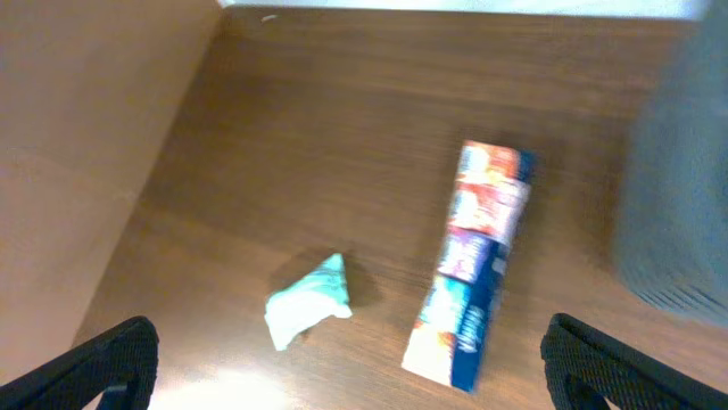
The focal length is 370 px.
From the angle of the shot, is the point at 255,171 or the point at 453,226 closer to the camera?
the point at 453,226

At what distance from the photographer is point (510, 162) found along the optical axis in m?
0.41

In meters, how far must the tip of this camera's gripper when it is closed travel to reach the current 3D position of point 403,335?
0.37

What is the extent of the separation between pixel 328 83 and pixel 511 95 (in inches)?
10.96

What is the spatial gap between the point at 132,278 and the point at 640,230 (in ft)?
2.29

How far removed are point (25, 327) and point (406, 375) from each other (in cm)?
54.9

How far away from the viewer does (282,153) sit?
579 mm

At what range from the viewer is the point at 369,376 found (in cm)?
44.3

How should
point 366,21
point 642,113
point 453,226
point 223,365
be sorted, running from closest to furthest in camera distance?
point 453,226 → point 642,113 → point 223,365 → point 366,21

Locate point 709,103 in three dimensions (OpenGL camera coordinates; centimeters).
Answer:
(30.6, 9.1, -32.5)

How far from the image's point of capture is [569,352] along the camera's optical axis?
8.1 cm

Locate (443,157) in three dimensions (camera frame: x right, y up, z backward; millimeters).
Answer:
(105, 65, -499)

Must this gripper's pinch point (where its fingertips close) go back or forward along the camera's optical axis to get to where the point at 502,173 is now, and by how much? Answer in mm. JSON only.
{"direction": "forward", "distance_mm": 315}

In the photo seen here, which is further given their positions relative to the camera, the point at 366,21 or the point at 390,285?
the point at 366,21

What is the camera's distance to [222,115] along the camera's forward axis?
2.102 feet

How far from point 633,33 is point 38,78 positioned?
77.5 cm

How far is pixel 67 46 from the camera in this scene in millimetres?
498

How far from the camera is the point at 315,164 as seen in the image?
55.5 centimetres

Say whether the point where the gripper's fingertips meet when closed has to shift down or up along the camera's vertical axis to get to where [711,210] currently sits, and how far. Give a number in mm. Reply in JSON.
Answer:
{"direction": "up", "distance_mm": 30}

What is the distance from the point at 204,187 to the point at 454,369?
468 millimetres

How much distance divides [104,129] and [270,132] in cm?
25.1

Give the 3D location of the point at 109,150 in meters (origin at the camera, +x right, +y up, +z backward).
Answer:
(-0.403, 0.087, -0.578)

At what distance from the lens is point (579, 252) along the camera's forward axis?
1.365 feet

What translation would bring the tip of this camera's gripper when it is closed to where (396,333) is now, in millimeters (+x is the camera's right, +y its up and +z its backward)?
(39, -121, -354)

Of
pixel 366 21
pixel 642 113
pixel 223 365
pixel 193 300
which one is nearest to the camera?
pixel 642 113

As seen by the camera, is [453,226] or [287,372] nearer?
[453,226]

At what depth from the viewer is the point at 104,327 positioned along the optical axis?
581 millimetres
